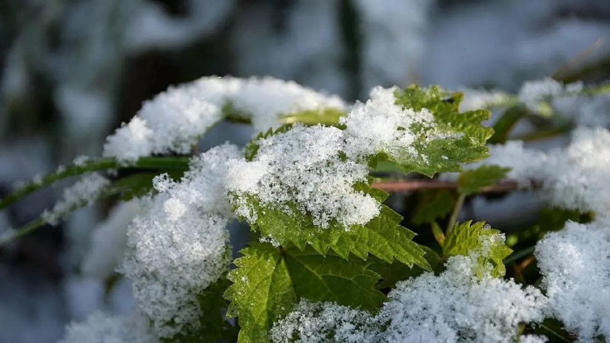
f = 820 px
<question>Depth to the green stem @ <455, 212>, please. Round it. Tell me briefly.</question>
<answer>Looks like 22 cm.</answer>
